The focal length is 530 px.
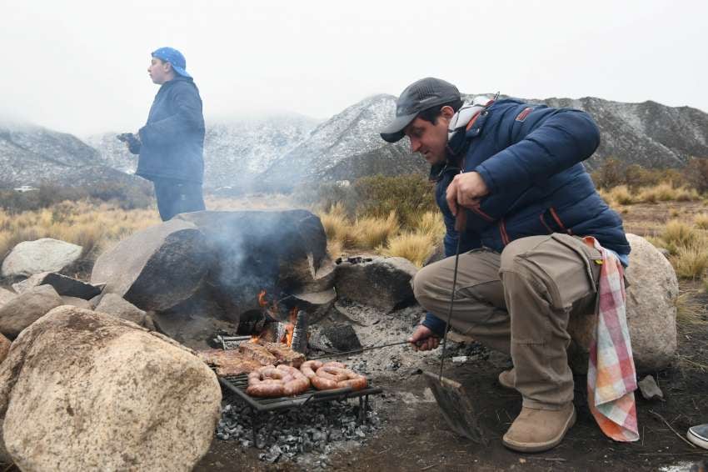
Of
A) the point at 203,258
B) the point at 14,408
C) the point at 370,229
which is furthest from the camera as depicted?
the point at 370,229

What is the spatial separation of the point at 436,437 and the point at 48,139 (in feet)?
180

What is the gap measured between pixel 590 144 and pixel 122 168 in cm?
5201

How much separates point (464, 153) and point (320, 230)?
251 cm

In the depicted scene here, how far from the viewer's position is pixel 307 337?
4.69 meters

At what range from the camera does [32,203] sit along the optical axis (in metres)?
19.4

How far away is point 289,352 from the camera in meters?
3.94

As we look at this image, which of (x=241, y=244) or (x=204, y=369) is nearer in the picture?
(x=204, y=369)

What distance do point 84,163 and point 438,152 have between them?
48047 mm

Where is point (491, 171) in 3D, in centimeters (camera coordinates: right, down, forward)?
(67, -31, 257)

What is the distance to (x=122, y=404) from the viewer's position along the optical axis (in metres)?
1.97

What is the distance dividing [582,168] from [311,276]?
303cm

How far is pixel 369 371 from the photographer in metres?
4.11

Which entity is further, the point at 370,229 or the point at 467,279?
the point at 370,229

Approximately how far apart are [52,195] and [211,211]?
62.2 ft

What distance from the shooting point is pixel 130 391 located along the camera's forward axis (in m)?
1.99

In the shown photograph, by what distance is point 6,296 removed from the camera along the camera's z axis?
3814 mm

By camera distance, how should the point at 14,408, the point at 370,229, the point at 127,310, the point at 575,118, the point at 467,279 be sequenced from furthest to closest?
the point at 370,229, the point at 127,310, the point at 467,279, the point at 575,118, the point at 14,408

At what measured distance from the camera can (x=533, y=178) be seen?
103 inches

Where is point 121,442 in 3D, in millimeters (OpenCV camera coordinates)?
(-851, 754, 1933)

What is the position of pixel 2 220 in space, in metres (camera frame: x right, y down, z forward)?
(-8.14, -0.36, 12.23)

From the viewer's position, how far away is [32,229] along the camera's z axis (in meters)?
9.13

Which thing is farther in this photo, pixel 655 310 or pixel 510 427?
pixel 655 310
